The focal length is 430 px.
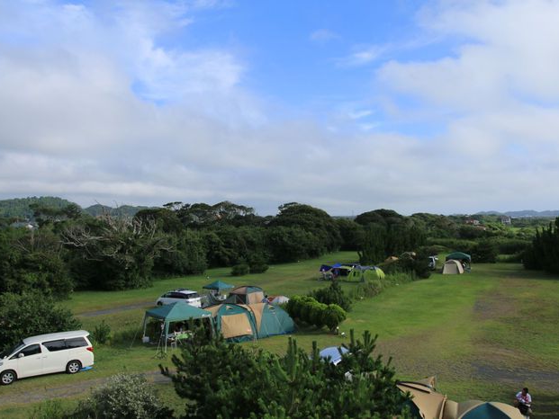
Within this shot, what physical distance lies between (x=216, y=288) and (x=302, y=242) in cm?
2615

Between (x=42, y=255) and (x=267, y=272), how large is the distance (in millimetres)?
21419

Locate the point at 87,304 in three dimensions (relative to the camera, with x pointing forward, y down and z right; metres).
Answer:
(30.27, 6.71, -13.53)

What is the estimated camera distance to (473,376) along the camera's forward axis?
13800 millimetres

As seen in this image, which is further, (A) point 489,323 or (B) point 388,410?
(A) point 489,323

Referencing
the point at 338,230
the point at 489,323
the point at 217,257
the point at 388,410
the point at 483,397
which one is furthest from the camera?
the point at 338,230

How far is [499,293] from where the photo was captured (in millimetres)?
29534

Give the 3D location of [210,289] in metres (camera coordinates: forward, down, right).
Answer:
(31.55, 5.89, -5.06)

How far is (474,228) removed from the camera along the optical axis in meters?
70.0

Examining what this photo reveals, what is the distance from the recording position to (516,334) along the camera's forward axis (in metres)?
19.0

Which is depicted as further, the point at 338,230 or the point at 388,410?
the point at 338,230

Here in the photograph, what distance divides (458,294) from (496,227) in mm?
54674

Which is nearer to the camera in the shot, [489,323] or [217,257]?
[489,323]

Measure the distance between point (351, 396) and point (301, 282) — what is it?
31.7 m

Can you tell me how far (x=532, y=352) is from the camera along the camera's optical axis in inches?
645

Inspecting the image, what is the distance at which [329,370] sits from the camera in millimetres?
6636

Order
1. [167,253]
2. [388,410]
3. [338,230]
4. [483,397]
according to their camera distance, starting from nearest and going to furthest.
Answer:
[388,410], [483,397], [167,253], [338,230]

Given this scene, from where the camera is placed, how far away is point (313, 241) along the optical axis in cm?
5640

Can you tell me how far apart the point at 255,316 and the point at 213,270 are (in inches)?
1190

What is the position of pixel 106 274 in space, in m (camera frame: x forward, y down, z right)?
(37.71, 5.74, -15.18)

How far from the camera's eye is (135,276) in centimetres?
3781

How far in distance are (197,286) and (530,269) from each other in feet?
101

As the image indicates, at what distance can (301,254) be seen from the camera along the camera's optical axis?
180ft
